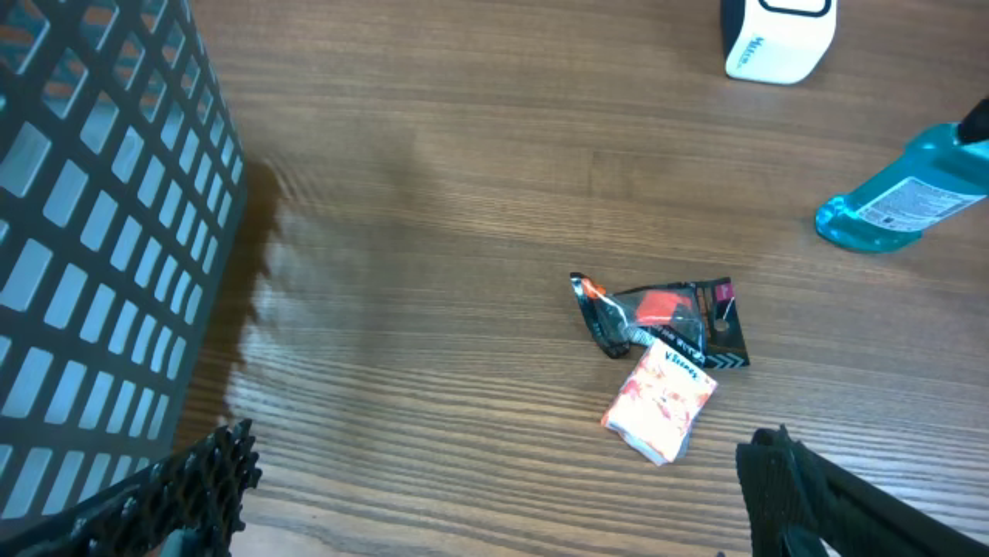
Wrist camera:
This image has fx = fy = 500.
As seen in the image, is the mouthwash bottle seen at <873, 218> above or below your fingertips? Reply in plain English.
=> In the image, the mouthwash bottle seen at <873, 218> is above the fingertips.
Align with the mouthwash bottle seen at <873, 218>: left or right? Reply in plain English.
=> Right!
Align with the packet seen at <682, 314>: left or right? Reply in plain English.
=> Right!
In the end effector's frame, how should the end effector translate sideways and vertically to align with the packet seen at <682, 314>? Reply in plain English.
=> Go 14.2 centimetres right and 12.0 centimetres down.
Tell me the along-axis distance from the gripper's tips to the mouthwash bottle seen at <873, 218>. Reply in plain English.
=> Looks like 31.5 centimetres.
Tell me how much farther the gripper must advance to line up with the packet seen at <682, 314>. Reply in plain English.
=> 26.2 centimetres.
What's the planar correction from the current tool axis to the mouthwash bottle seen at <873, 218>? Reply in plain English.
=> Go 30.7 centimetres right and 6.0 centimetres down.
